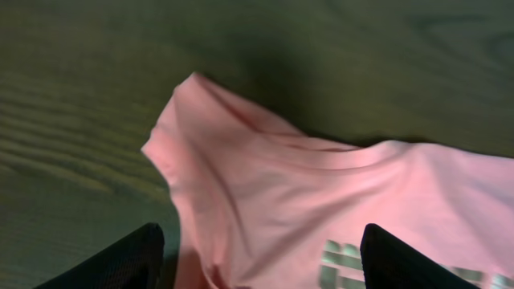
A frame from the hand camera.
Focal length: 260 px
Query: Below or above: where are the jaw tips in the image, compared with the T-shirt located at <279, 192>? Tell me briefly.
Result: In the image, the jaw tips are below the T-shirt located at <279, 192>.
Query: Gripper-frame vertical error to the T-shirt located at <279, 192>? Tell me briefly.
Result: The gripper should go 6.6 centimetres down.
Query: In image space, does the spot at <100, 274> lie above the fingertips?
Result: No.
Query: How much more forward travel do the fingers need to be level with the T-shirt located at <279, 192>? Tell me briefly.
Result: Estimated 11.7 centimetres.
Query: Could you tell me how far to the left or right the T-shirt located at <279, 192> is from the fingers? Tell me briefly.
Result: 1.8 centimetres to the right.
